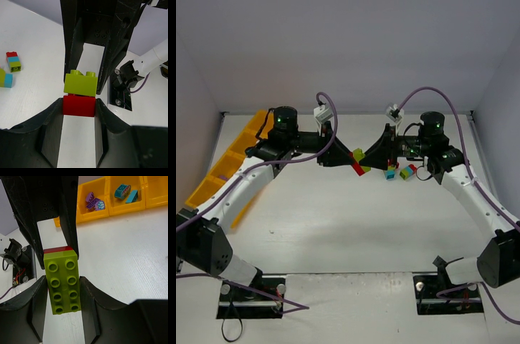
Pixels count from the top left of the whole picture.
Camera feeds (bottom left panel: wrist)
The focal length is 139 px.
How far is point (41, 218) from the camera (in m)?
0.192
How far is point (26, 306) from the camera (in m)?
0.070
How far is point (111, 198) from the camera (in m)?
0.529
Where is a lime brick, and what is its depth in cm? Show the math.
Pixel: (62, 291)
Edge pixels: (58, 247), (69, 312)
Size in the image = √((69 - 58)² + (312 - 247)²) = 66 px
Actual size ≈ 7.0 cm
Depth = focal length · actual size / size in the image = 139 · 7.0 / 66 = 14.7 cm
